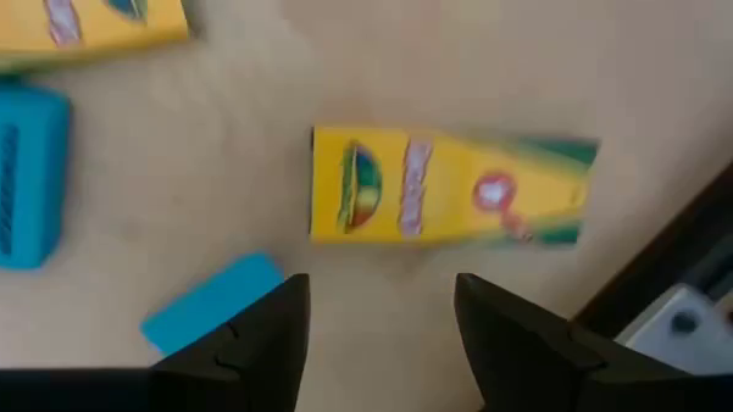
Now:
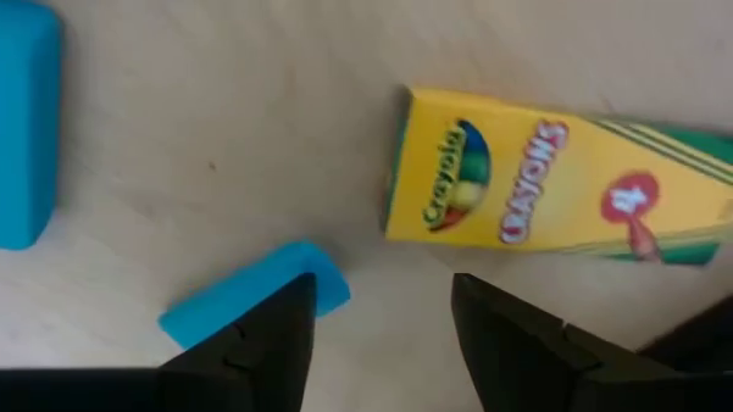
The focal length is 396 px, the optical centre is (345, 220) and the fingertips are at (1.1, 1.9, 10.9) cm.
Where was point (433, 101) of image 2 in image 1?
[329, 129]
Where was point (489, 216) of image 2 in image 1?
[388, 213]
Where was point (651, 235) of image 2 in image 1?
[521, 221]
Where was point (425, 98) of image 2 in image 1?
[323, 127]
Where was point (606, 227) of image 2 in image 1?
[482, 216]
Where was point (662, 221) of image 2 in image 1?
[526, 208]
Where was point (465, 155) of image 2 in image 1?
[360, 166]
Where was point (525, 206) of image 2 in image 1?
[414, 203]
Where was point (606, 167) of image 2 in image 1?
[470, 167]
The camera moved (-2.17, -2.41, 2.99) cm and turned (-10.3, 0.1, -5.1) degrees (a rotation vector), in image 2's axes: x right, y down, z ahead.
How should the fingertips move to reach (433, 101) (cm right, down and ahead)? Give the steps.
In image 1: (329, 129)
Lens distortion: small
Corrected for the turn = (329, 129) rotated by (10.3, -0.1, 5.1) degrees = (339, 49)
Disparity in x = 339 - 433 = -94 px
Pixels from centre = 339 - 345 = -6 px
Depth = (focal length * move right - pixels from centre * move ahead) / disparity = (396 * (-2.17) - (-6) * 2.99) / (-94) = (-859.32 - (-17.94)) / (-94) = -841.38 / (-94) = 9.0 cm
Right of the camera = (x - centre x) * depth / focal length = (433 - 345) * 9.0 / 396 = 2.0 cm
Down from the camera = (y - centre y) * depth / focal length = (101 - 220) * 9.0 / 396 = -2.7 cm
From the fingertips = (right, down, depth) - fingertips = (2.0, -2.7, 9.0) - (1.1, 1.9, 10.9) = (0.9, -4.6, -1.9) cm
Between the fingers? no
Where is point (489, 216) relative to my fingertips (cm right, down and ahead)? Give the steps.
In image 1: (388, 213)
Lens distortion: small
Corrected for the turn = (388, 213) rotated by (10.3, -0.1, 5.1) degrees = (392, 145)
Disparity in x = 392 - 489 = -97 px
Pixels from centre = 392 - 345 = 47 px
Depth = (focal length * move right - pixels from centre * move ahead) / disparity = (396 * (-2.17) - 47 * 2.99) / (-97) = (-859.32 - 140.53) / (-97) = -999.85 / (-97) = 10.3 cm
Right of the camera = (x - centre x) * depth / focal length = (489 - 345) * 10.3 / 396 = 3.7 cm
Down from the camera = (y - centre y) * depth / focal length = (216 - 220) * 10.3 / 396 = -0.1 cm
From the fingertips = (right, down, depth) - fingertips = (3.7, -0.1, 10.3) - (1.1, 1.9, 10.9) = (2.6, -2.0, -0.6) cm
Between the fingers? no
